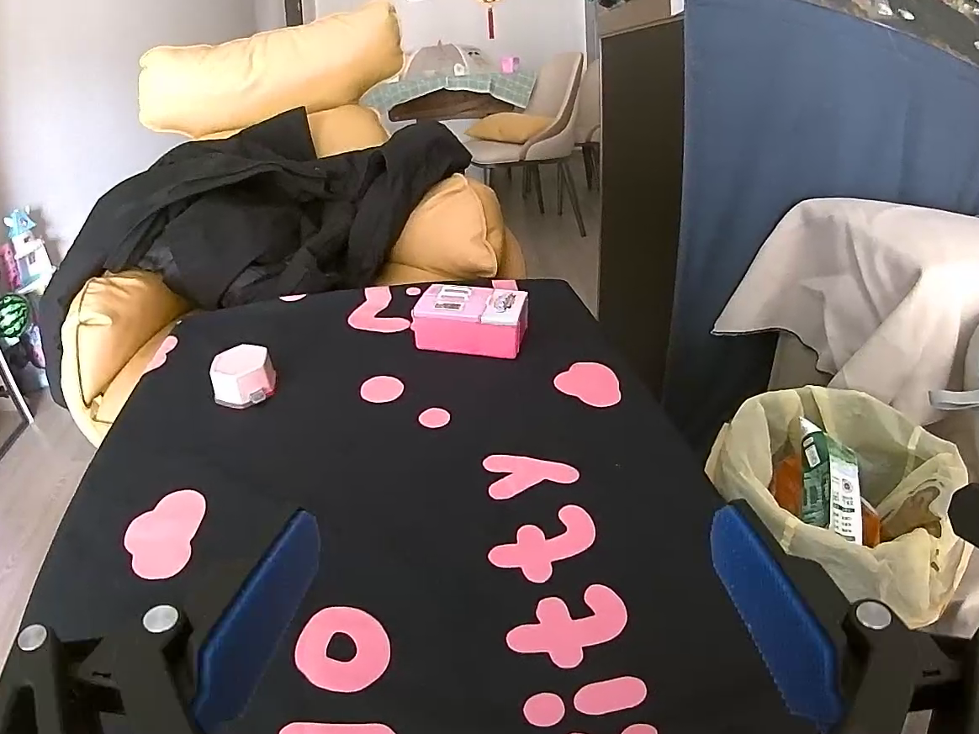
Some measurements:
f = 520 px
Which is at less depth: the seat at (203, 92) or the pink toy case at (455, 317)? The pink toy case.
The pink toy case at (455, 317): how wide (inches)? 2.8 inches.
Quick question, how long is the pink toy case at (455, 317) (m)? 0.116 metres.
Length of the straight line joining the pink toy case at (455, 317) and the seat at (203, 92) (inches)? 36.4 inches.
